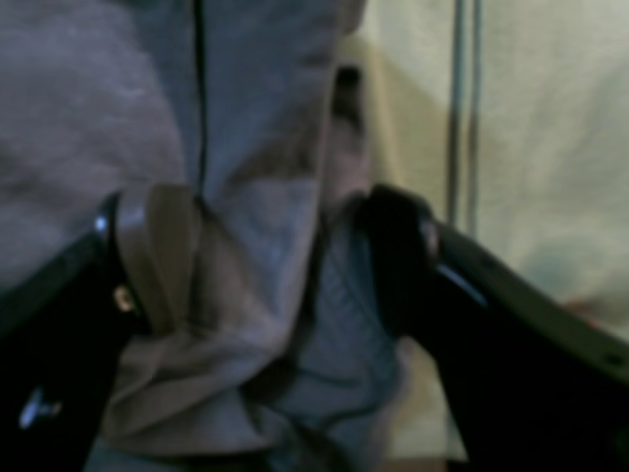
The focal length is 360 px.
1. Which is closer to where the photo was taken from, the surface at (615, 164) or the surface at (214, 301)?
The surface at (214, 301)
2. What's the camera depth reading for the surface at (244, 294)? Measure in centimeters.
9.6cm
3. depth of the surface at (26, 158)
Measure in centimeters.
9.2cm
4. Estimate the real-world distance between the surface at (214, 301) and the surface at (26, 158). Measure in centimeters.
6.6cm
